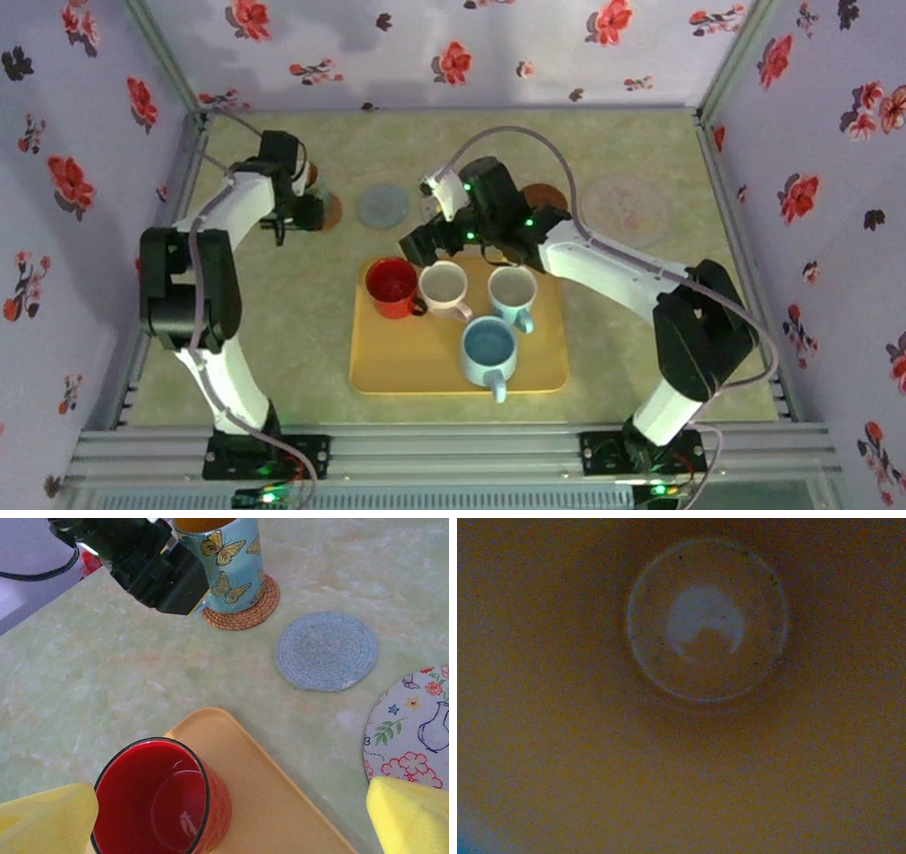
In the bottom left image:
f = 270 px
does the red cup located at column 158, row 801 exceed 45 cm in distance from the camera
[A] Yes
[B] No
[B] No
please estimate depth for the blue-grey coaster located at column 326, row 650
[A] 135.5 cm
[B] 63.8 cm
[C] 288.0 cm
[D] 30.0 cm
[D] 30.0 cm
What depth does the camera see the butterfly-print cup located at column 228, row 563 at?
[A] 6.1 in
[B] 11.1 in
[B] 11.1 in
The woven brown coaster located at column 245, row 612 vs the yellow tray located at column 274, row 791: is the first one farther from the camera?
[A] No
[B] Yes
[B] Yes
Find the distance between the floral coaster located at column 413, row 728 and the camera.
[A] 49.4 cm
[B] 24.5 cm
[B] 24.5 cm
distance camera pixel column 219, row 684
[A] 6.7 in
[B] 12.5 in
[B] 12.5 in
